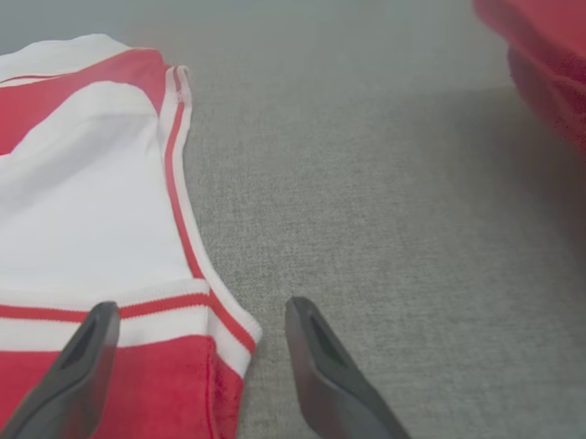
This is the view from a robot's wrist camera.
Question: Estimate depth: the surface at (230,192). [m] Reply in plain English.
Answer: The z-distance from the camera to the surface at (230,192) is 0.164 m.

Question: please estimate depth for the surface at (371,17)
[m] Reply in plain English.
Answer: The depth of the surface at (371,17) is 0.285 m.

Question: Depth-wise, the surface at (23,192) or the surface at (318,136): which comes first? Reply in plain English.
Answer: In this photo, of the surface at (23,192) and the surface at (318,136), the one closer to the camera is the surface at (23,192).

